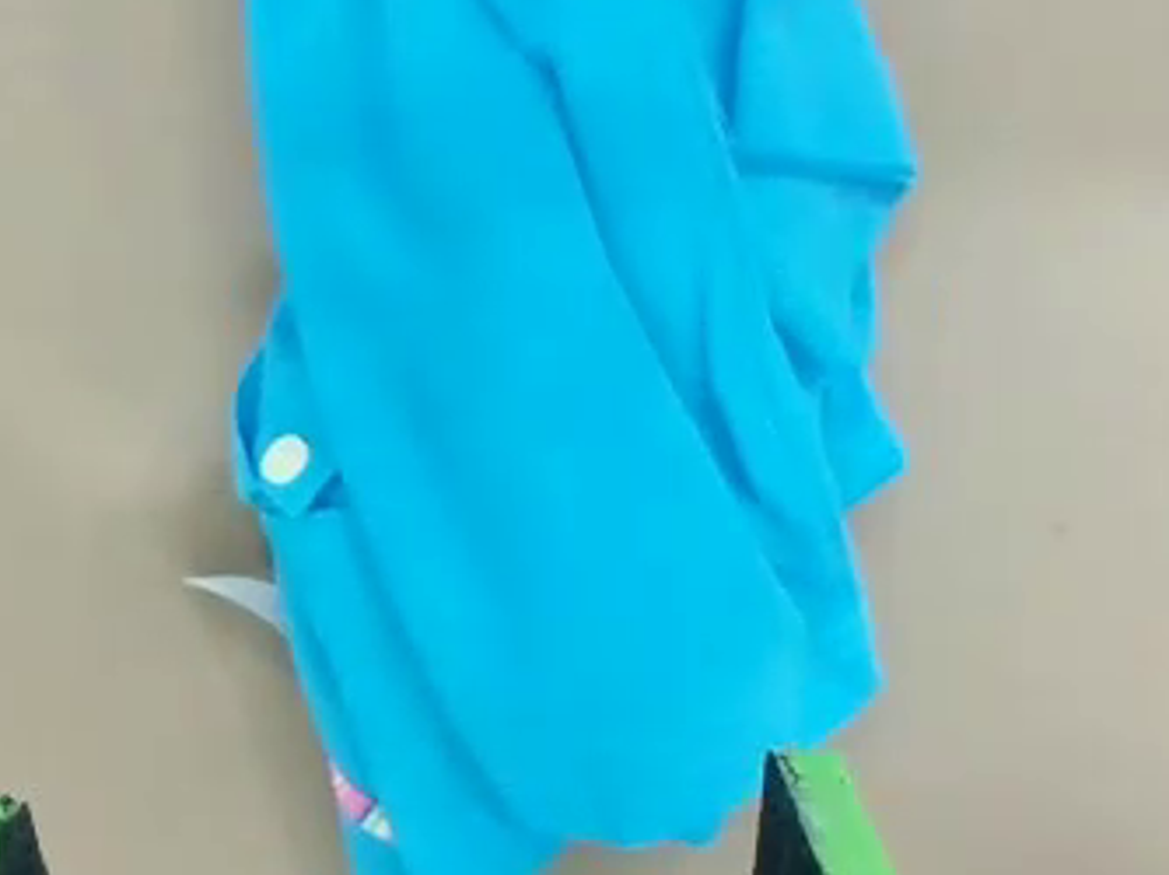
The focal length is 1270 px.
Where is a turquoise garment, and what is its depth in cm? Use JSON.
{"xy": [589, 166], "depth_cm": 26.4}
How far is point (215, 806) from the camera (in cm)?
32.6
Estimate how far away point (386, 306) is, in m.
0.268
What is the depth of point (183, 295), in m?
0.305
